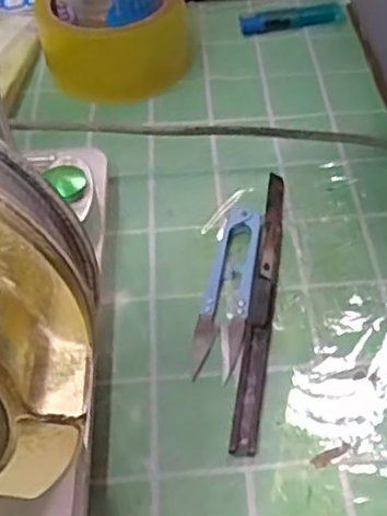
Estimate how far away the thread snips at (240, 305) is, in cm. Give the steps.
Edge pixels: (236, 207), (194, 380)
Physical size ≈ 8.9 cm
Apparent size = √((236 - 194)² + (380 - 207)²) = 178 px
Focal length ≈ 720 px
Distance from the camera = focal length × physical size / apparent size = 720 × 8.9 / 178 = 36.0 cm
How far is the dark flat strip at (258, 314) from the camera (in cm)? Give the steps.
Edge pixels: (279, 175), (242, 457)
Physical size ≈ 14.2 cm
Apparent size = √((279 - 242)² + (457 - 175)²) = 284 px
Distance from the camera = focal length × physical size / apparent size = 720 × 14.2 / 284 = 36.0 cm
